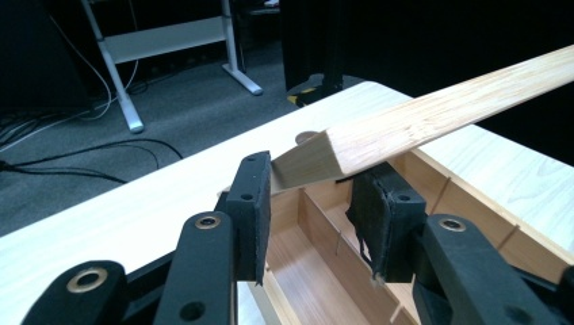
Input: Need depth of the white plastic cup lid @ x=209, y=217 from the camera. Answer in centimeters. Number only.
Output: white plastic cup lid not visible
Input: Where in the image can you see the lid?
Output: x=435, y=118
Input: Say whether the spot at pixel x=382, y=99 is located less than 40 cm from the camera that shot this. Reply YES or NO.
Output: NO
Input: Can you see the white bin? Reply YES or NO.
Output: NO
